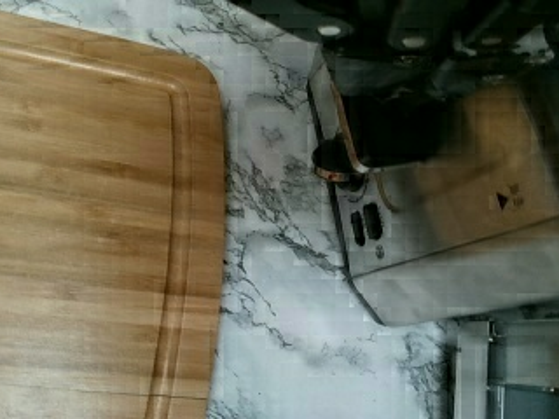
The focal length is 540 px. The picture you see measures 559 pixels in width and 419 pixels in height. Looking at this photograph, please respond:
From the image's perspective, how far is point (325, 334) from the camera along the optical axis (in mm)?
285

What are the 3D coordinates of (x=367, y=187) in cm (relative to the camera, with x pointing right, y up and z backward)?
(4.0, 1.0, -24.0)

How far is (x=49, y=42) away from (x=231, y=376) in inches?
7.22

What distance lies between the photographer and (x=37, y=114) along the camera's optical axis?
0.830 feet

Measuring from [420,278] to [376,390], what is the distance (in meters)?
0.097

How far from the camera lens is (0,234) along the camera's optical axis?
0.777ft

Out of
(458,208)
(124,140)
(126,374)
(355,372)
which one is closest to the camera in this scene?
(458,208)

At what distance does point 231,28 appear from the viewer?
0.313 meters

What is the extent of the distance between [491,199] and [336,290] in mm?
138

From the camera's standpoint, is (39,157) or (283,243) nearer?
(39,157)

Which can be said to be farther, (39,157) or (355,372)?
(355,372)

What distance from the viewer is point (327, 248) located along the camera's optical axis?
29.6 centimetres

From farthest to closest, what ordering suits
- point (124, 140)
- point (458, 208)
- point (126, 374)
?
point (124, 140)
point (126, 374)
point (458, 208)

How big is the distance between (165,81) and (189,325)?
12.2 centimetres

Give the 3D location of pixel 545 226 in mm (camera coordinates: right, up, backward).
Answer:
(75, -5, -151)

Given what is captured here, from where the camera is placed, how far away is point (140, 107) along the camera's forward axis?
0.267 meters

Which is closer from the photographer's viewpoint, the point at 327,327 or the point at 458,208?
the point at 458,208

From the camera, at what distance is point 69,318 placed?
23.6 centimetres

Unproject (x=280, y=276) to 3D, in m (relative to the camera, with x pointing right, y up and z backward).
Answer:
(0.000, -0.036, -0.285)

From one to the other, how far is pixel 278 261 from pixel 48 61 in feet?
0.490

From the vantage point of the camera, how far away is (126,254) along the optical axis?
0.249 meters

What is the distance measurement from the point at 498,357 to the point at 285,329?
103 millimetres

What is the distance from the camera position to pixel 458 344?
26.4 cm
